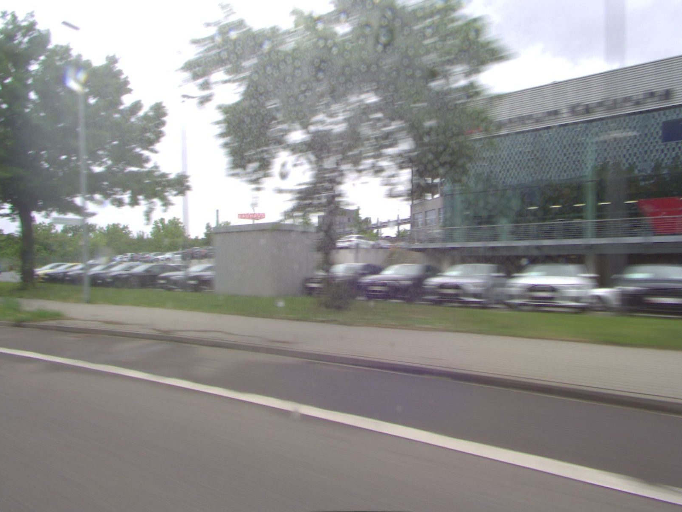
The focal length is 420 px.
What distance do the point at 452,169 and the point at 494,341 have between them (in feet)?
16.4

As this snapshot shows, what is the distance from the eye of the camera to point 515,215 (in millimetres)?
74689

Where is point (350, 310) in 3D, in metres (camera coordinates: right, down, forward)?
(0.26, 1.38, 10.95)

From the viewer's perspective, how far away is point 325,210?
11.6 meters

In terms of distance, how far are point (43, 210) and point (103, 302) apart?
8801 millimetres

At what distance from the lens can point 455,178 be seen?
10664mm

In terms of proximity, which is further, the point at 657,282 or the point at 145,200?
the point at 145,200

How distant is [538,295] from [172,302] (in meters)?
11.6

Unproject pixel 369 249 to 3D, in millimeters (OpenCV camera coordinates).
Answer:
(2381, -471, 34408)

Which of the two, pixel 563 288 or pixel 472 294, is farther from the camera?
pixel 472 294

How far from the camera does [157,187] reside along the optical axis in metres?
24.0

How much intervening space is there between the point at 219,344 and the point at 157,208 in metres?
18.3

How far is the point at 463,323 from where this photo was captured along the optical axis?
8848 millimetres

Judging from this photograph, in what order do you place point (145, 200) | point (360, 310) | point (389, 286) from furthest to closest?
point (145, 200)
point (389, 286)
point (360, 310)

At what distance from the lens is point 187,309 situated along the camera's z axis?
43.1ft

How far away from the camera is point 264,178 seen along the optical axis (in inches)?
500

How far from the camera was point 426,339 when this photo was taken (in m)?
7.66

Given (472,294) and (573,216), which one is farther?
(573,216)

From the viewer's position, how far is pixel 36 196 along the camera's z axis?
2341 centimetres

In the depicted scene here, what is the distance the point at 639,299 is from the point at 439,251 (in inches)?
802

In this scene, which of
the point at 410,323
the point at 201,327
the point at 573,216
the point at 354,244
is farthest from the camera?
the point at 573,216

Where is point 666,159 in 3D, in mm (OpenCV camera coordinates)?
(58353, -16525, 72936)

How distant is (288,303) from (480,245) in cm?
1655
